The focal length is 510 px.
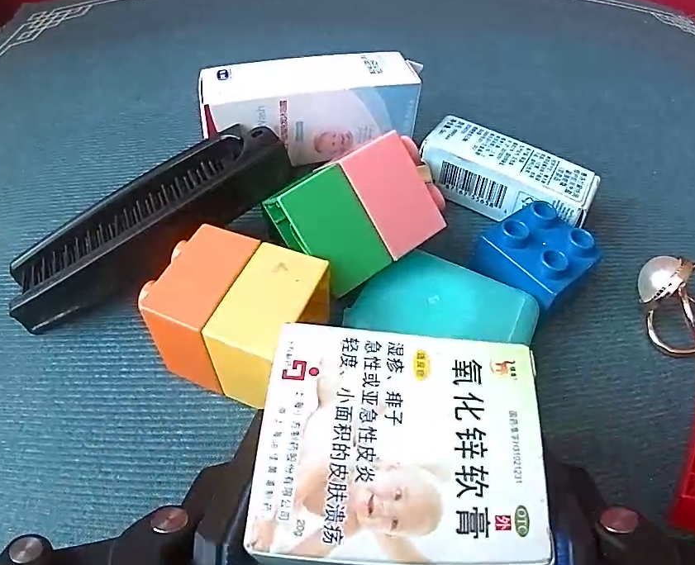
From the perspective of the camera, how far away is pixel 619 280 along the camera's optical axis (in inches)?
6.51

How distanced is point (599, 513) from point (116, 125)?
249 millimetres

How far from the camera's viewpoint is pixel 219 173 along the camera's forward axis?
0.144 metres

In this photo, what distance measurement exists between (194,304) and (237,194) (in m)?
0.044

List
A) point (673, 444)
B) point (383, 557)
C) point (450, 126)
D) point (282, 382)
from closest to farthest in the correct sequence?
point (383, 557) < point (282, 382) < point (673, 444) < point (450, 126)

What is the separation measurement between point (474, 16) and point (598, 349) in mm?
296

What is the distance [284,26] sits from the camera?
31.1 cm

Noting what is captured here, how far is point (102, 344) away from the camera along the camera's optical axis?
0.143 m

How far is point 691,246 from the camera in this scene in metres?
0.179

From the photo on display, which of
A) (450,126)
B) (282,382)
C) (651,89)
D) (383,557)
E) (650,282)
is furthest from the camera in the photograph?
(651,89)

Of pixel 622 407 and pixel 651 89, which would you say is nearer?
pixel 622 407

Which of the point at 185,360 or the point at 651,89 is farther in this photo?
the point at 651,89

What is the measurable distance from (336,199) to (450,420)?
67mm

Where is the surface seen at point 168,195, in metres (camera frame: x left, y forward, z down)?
(0.056, 0.149, -0.027)

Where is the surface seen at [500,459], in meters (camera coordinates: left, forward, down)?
(-0.027, 0.082, 0.031)

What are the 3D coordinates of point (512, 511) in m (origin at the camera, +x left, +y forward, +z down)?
(-0.027, 0.076, 0.039)

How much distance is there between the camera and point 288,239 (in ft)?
0.449

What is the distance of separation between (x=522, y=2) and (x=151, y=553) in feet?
1.520

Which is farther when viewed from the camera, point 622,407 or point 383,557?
point 622,407

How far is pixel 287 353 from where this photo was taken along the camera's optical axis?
0.098 metres

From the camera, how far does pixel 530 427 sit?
0.284 ft

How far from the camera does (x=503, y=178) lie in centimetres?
16.8

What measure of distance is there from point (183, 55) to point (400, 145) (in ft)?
0.695
